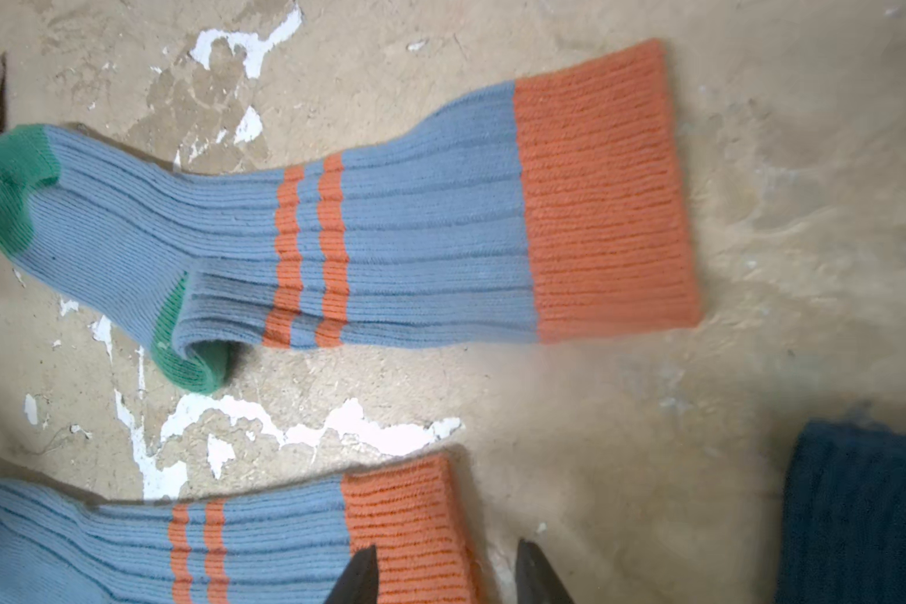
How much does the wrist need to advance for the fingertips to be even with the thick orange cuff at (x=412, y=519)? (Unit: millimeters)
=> 25 millimeters
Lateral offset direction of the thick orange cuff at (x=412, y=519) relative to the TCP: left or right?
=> Left
